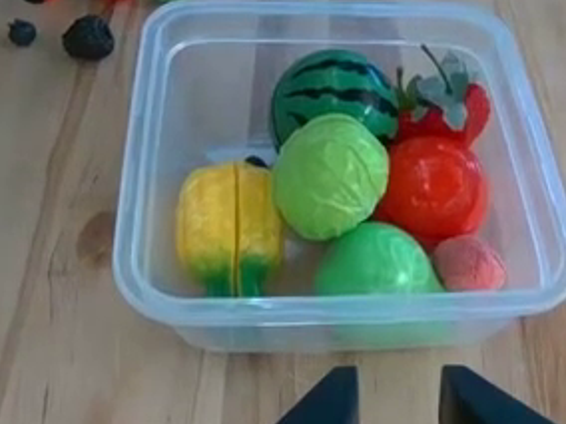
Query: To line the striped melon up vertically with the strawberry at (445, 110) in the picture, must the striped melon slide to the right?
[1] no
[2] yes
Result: 2
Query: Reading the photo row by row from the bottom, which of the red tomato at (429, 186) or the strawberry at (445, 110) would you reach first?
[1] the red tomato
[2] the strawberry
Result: 1
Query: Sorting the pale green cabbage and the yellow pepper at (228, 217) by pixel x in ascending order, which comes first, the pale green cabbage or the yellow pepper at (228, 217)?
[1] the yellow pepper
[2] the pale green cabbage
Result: 1
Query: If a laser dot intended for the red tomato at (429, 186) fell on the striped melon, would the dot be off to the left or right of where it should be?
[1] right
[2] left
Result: 2
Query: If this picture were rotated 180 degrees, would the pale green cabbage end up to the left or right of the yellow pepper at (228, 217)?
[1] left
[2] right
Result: 1
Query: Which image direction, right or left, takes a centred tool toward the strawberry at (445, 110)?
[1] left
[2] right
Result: 2
